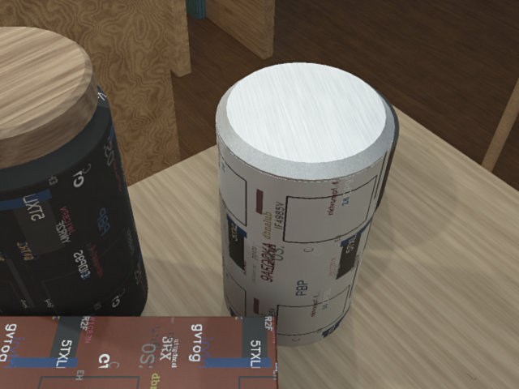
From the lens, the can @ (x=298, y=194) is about 7.5 inches away.
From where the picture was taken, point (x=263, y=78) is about 8.5 inches away.
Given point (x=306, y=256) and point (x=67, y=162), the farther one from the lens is point (x=306, y=256).
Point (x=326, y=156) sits 7.4 inches from the camera.
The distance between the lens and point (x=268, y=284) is 9.2 inches.
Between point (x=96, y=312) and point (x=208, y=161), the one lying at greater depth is point (x=208, y=161).
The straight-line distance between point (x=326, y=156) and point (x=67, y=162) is 3.4 inches.
